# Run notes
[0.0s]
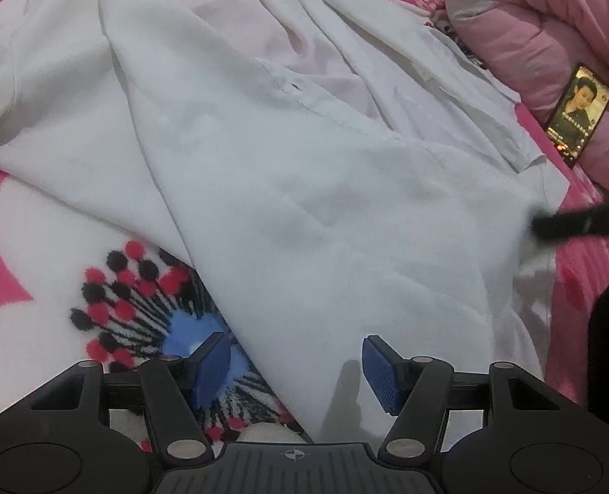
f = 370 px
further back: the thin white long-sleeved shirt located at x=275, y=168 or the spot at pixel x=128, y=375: the thin white long-sleeved shirt located at x=275, y=168
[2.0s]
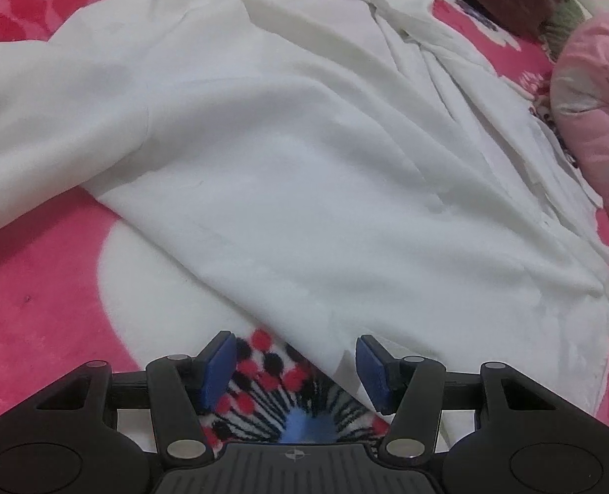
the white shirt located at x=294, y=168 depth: 7.7 inches
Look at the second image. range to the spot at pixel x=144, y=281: 5.9 inches
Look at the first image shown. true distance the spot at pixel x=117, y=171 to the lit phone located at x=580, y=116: 22.8 inches
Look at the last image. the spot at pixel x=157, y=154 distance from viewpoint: 6.4 inches
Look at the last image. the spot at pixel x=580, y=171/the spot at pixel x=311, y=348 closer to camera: the spot at pixel x=311, y=348
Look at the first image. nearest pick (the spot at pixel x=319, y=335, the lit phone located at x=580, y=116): the spot at pixel x=319, y=335
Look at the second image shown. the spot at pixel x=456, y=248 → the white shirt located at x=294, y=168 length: 4.4 inches
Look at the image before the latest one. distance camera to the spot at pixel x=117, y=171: 6.5 inches
